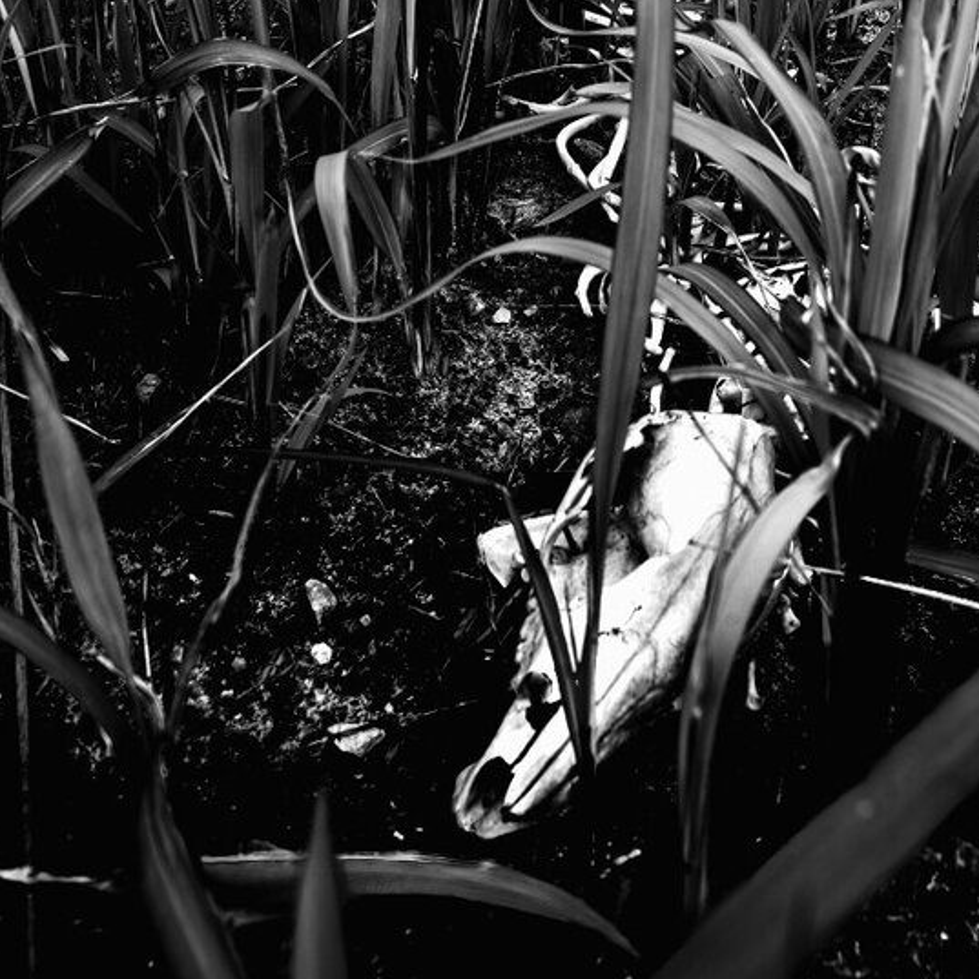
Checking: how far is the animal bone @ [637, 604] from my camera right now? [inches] 38.7 inches.
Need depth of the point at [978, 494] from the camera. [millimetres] 1137 millimetres.
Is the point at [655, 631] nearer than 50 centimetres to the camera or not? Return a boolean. False
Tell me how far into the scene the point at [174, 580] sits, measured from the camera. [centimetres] 105.2 centimetres.
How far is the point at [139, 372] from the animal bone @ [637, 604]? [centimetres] 59.3 centimetres.
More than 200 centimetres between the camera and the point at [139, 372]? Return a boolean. False
